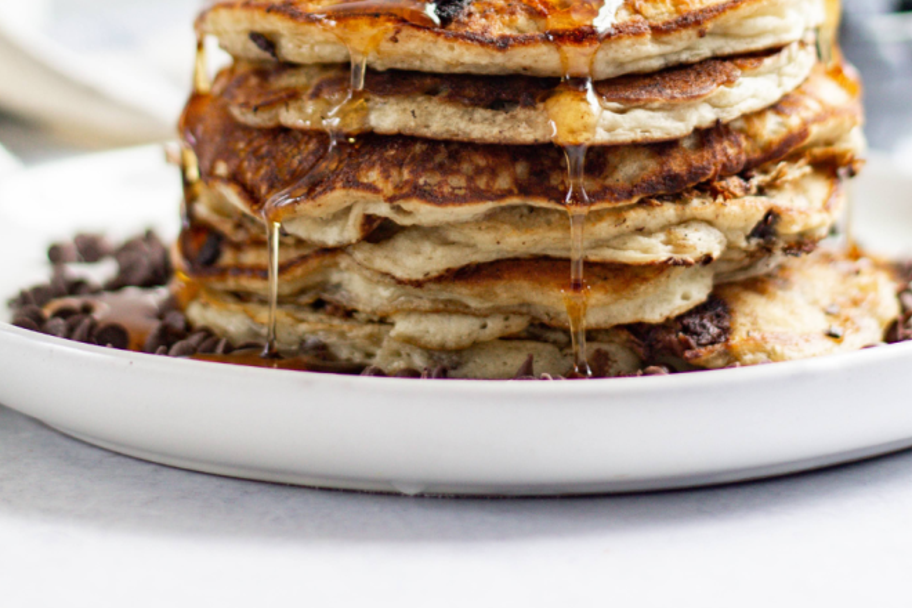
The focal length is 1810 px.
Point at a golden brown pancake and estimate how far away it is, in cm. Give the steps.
Location: (690, 337)
Edge pixels: (192, 321), (894, 315)
Apparent size = √((894 − 192)² + (321 − 315)²) = 702 px
Physical size ≈ 11.5 cm
Distance = focal length × physical size / apparent size = 1810 × 11.5 / 702 = 29.7 cm
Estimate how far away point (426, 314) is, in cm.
29.2
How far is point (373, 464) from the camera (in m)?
0.261
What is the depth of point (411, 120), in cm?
28.5
